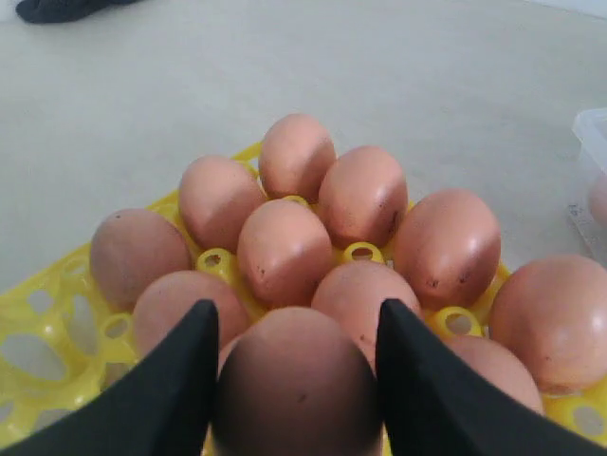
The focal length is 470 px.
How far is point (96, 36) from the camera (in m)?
0.569
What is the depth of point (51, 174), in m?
0.372
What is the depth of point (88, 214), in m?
0.331
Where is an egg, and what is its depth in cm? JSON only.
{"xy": [363, 195], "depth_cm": 21.1}
